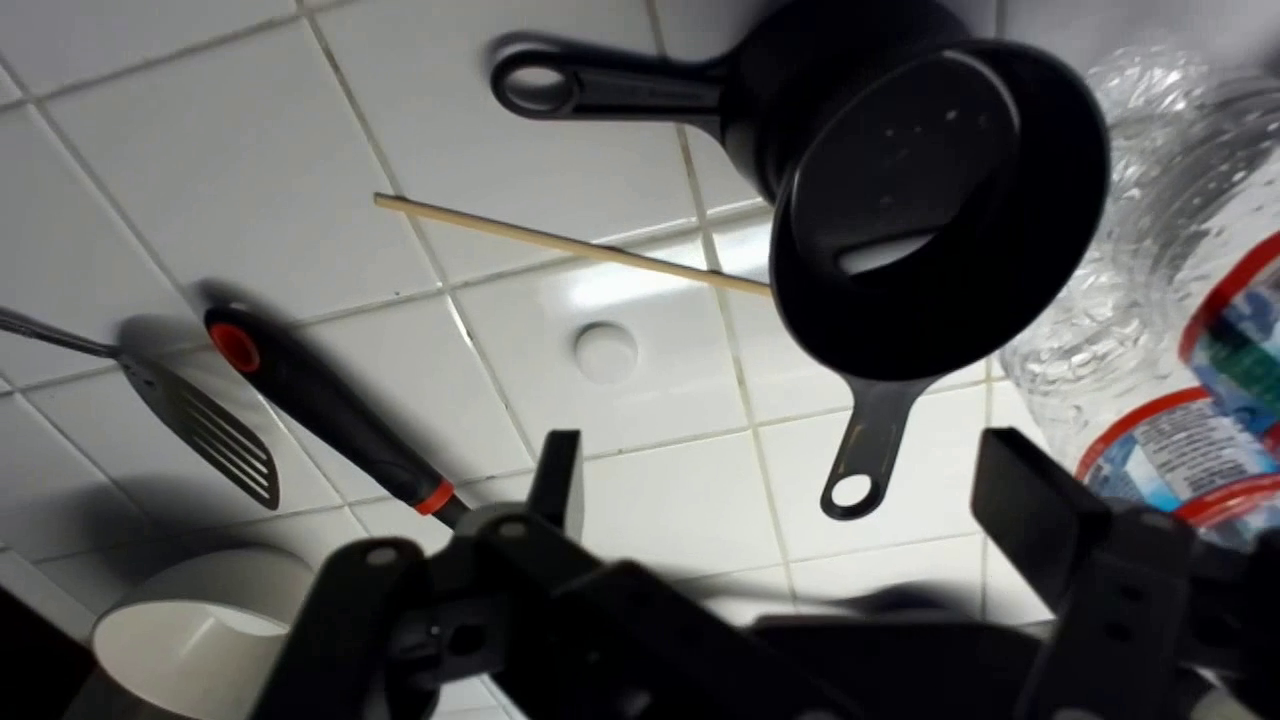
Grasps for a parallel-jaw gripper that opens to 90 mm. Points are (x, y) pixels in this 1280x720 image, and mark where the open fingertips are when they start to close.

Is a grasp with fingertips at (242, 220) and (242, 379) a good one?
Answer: No

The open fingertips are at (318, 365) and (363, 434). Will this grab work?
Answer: No

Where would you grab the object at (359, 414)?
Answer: [[315, 443], [399, 375]]

